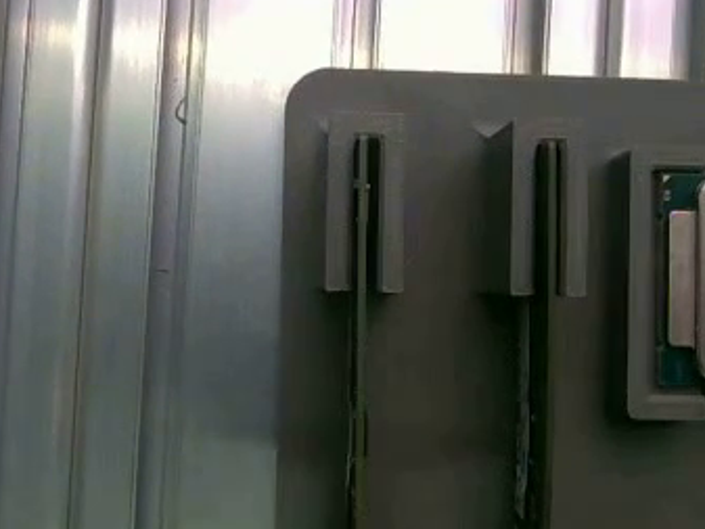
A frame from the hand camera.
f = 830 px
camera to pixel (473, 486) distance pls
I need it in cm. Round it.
18 cm
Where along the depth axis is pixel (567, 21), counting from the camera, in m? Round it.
0.19 m
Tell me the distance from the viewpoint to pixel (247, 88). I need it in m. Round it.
0.19 m
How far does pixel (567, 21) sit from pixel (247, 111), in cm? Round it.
8 cm
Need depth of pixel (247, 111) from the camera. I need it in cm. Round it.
19 cm
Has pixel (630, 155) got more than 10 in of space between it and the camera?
no
